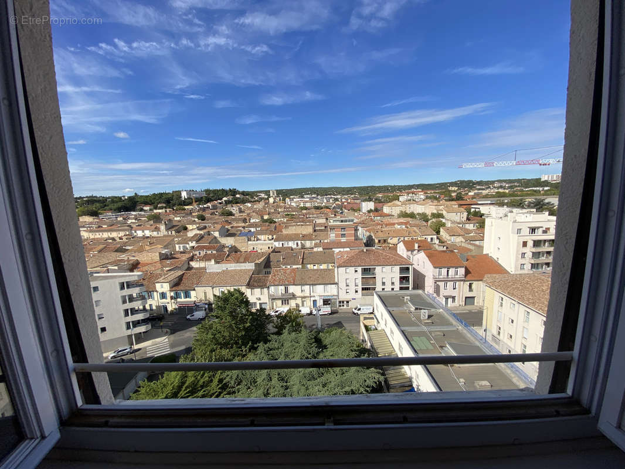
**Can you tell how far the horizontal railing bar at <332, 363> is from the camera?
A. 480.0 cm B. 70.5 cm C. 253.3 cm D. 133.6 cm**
B.

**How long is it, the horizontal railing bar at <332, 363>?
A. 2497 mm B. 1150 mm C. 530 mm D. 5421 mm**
B.

